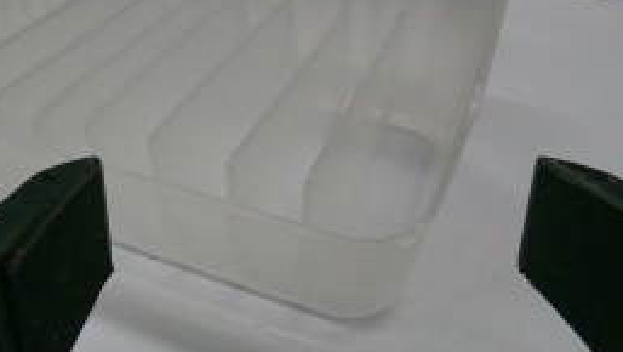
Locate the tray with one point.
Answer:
(216, 57)

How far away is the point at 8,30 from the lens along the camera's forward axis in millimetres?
252

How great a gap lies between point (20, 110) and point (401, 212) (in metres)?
0.161

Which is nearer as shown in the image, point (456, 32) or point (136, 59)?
point (136, 59)

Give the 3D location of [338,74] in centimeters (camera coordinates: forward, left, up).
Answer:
(25.2, -1.2, 4.8)

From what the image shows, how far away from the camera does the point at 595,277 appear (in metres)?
0.086

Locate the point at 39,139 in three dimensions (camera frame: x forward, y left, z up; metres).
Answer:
(0.179, 0.097, 0.013)

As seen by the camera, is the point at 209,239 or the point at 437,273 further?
the point at 437,273

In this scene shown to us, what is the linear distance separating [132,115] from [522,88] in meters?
0.222

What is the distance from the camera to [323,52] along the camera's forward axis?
220mm

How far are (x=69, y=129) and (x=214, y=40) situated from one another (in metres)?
0.082

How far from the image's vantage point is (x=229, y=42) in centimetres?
25.0

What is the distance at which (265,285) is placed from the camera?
0.614 feet

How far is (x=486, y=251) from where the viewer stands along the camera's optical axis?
217mm

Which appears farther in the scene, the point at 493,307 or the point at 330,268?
the point at 493,307

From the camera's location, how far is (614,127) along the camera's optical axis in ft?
0.928

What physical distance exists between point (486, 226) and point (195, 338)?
0.417 feet

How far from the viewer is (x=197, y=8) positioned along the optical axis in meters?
0.256
